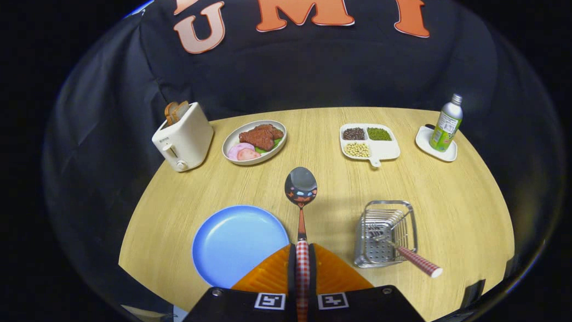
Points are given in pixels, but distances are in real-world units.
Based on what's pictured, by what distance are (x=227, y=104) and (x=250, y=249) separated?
777mm

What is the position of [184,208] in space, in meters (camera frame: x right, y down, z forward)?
(-0.270, 0.135, 0.405)

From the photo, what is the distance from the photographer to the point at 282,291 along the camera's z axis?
0.227 ft

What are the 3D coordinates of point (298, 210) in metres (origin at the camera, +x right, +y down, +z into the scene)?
(0.023, 0.111, 0.340)

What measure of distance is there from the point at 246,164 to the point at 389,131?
1.330 ft

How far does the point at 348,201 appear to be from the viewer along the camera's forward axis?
328mm

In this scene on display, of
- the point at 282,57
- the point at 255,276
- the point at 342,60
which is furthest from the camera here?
the point at 282,57

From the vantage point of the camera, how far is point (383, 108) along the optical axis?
1.860 feet

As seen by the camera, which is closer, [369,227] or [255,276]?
[255,276]

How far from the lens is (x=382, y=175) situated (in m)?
0.355

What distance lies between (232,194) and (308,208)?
185 mm

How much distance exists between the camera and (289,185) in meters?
0.195

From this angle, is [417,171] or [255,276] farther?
[417,171]

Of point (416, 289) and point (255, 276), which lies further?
point (416, 289)

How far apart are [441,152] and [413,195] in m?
0.197

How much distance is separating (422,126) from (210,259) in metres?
0.681

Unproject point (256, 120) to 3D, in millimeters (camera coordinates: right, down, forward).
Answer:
(-114, -178, 666)

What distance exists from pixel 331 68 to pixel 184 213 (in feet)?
2.378

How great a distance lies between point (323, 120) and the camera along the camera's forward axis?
572 mm

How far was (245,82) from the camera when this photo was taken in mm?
714

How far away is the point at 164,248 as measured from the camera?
1.035ft

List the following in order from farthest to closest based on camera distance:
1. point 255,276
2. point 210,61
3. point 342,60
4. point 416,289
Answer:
point 210,61 → point 342,60 → point 416,289 → point 255,276

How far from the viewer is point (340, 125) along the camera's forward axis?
531mm
